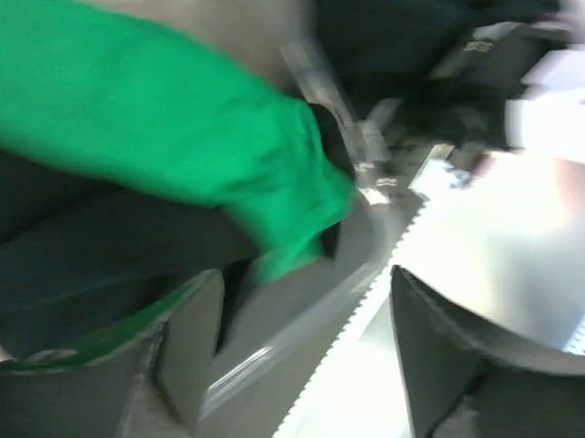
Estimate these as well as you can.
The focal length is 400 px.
Prompt: Could you estimate how far the point at x=234, y=233 is from the camera? Round it. Use a full sentence.
Response: The point at x=234, y=233 is at a depth of 0.32 m.

Prompt: How far is the point at x=35, y=419 from where the picture was taken? Round it. Use a full sentence.
Response: Relative to the camera, the point at x=35, y=419 sits at a depth of 0.05 m.

Prompt: Would you say the point at x=452, y=126 or the point at x=261, y=308 is farther from the camera? Use a full sentence.
Response: In terms of distance to the camera, between the point at x=452, y=126 and the point at x=261, y=308 the larger belongs to the point at x=261, y=308.

Prompt: Camera distance of the point at x=492, y=270? Round it. Use a full sentence.
Response: From where the picture was taken, the point at x=492, y=270 is about 0.49 m away.

Prompt: From where this photo was taken, how far away is the point at x=376, y=25? Round it. Use a full sentence.
Response: The estimated depth of the point at x=376, y=25 from the camera is 0.36 m.

Prompt: Checking: how far is the point at x=316, y=381 from my camera right now? Round it. Use a full sentence.
Response: The distance between the lens and the point at x=316, y=381 is 0.44 m.

